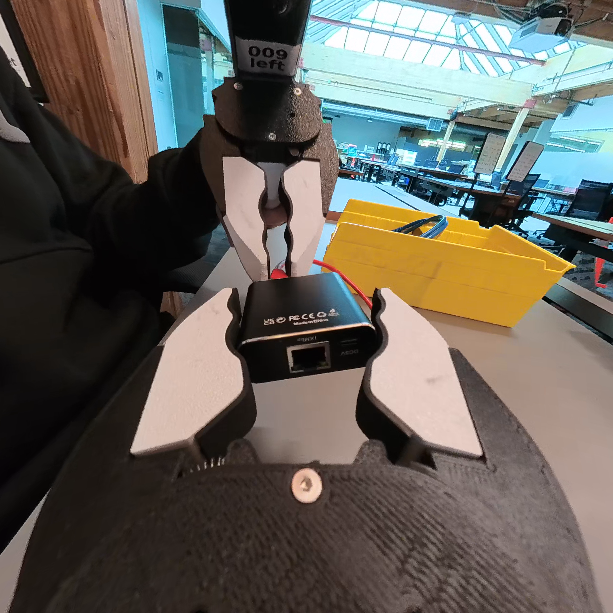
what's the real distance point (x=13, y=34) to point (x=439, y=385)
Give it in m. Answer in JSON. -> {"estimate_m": 0.866}
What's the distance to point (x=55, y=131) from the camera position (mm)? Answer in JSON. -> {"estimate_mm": 274}
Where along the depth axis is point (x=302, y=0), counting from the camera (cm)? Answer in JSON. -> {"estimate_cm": 12.6}
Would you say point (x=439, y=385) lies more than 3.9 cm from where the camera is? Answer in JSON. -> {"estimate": true}
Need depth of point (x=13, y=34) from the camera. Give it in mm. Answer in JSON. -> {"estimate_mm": 468}
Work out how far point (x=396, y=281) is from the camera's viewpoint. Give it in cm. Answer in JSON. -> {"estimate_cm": 35.6}
